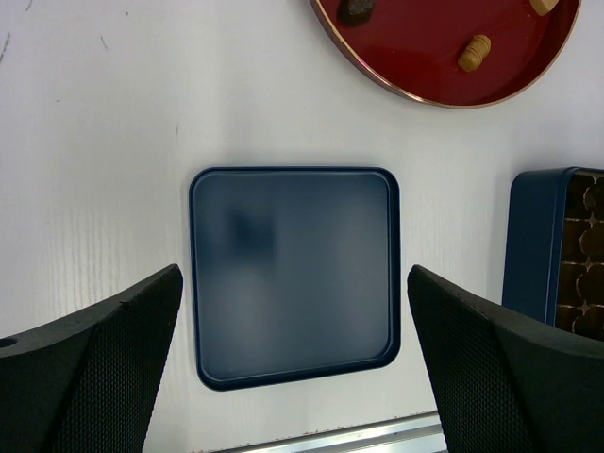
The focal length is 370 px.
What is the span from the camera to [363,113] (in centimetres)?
33.6

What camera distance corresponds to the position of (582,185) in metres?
0.350

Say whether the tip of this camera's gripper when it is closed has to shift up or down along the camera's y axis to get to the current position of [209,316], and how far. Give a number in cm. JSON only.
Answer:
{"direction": "down", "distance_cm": 5.5}

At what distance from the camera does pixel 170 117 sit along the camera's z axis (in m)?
0.292

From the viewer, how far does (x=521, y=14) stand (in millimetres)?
372

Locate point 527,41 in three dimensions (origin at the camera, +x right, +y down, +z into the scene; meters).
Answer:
(0.229, -0.192, 0.375)

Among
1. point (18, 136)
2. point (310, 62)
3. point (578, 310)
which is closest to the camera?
point (18, 136)

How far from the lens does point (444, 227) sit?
365 mm

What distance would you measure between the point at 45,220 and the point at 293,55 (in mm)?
235

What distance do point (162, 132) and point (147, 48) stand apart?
65mm

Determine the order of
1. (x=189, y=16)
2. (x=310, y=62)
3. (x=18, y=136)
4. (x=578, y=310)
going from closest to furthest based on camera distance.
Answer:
(x=18, y=136) → (x=189, y=16) → (x=310, y=62) → (x=578, y=310)

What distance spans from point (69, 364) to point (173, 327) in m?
0.063

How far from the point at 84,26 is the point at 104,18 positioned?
1.6 centimetres

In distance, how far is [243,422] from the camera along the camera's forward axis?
320 millimetres

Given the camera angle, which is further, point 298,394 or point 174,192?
point 298,394

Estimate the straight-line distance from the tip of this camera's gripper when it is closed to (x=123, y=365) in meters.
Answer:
0.070

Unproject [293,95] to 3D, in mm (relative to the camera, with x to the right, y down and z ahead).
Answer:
(-8, -114, 318)

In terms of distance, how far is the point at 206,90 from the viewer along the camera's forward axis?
29.8cm

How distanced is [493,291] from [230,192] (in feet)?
0.939

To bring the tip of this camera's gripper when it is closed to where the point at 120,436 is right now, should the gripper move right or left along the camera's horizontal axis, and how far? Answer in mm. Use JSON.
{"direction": "left", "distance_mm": 45}

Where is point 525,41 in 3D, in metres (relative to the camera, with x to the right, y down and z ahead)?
(0.227, -0.191, 0.374)

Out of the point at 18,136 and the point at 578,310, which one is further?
the point at 578,310

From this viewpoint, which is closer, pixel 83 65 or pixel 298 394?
pixel 83 65

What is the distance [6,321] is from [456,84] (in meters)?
0.429

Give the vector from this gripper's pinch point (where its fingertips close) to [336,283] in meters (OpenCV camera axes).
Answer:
(0.034, 0.031, 0.186)

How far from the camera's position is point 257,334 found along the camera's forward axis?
318mm

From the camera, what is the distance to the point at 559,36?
365mm
